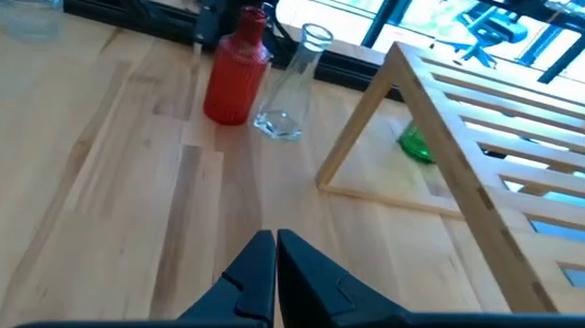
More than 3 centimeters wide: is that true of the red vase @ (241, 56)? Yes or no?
yes
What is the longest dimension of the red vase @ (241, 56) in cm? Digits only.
13.2
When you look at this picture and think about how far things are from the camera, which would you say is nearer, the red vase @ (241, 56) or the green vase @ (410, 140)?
red vase
